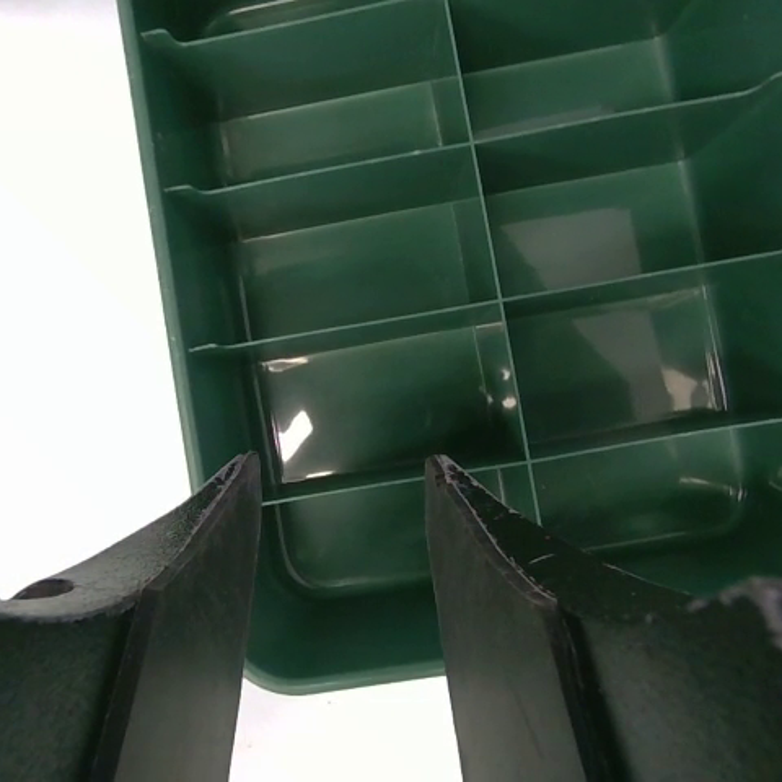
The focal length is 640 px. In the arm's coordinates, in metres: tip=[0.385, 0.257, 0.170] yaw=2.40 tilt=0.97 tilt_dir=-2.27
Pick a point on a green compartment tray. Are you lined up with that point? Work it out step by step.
Green compartment tray: pixel (531, 240)
Going straight down, the gripper lands at: (363, 457)
Gap right in the picture ≈ 0.081 m
Gap up in the picture ≈ 0.101 m
Picture right, in the arm's axes = (cos(yaw), sin(yaw)) = (cos(2.40), sin(2.40)) = (-0.737, 0.675)
Picture up, in the arm's axes = (-sin(yaw), cos(yaw)) = (-0.675, -0.737)
Move = gap right × picture right + gap up × picture up = 0.081 × (-0.737, 0.675) + 0.101 × (-0.675, -0.737) = (-0.128, -0.020) m
Target = tip + move = (0.385, 0.257) + (-0.128, -0.020) = (0.257, 0.237) m
Distance to move = √((-0.128)² + (-0.020)²) = 0.130 m
Lined up (within 0.02 m)? 0.130 ≥ 0.02, so no
